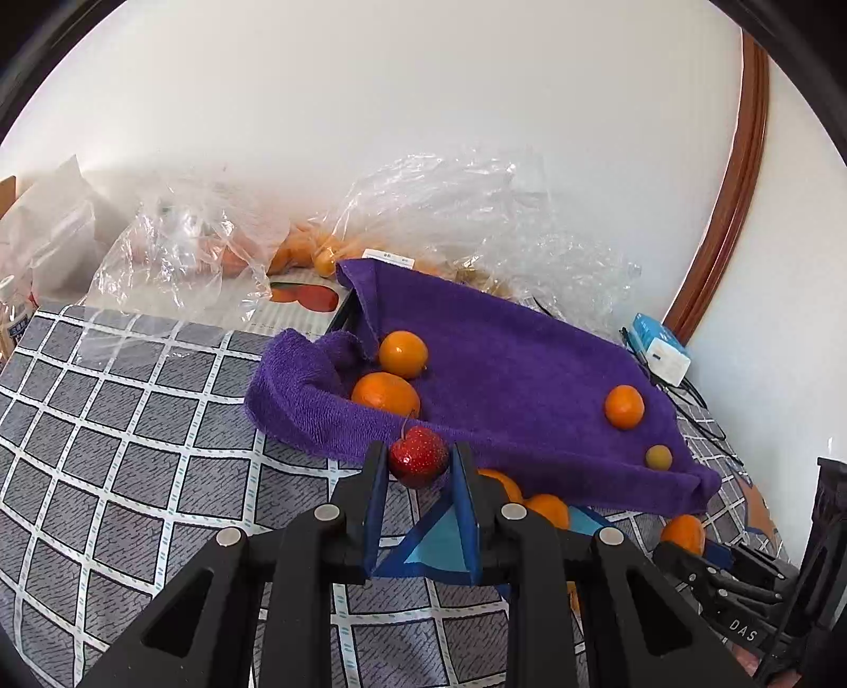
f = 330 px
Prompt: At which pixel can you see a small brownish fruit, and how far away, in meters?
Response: x=659, y=456, 0.223m

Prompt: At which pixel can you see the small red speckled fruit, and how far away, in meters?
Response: x=419, y=456, 0.109m

